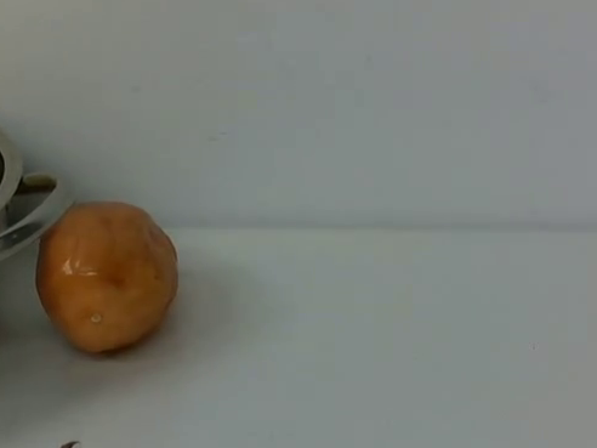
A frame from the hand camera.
The distance between the camera and the spot at (123, 123) comes out to 614 mm.
The distance between the camera and the spot at (271, 362) comes out to 485 mm.
The distance between the camera and the spot at (130, 160) comes out to 625 mm.
The distance between the camera and the spot at (96, 88) comes out to 606 mm.
The distance between the camera and the spot at (527, 261) comes out to 567 mm.
